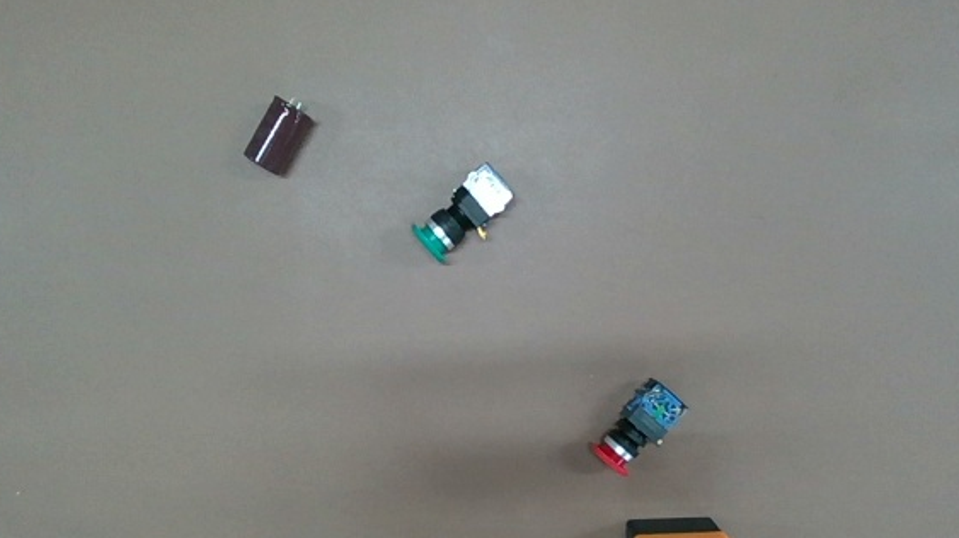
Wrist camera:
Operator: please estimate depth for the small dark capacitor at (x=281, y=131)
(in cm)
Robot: It's about 49 centimetres away.
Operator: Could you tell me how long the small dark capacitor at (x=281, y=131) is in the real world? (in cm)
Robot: I'd say 5 centimetres.
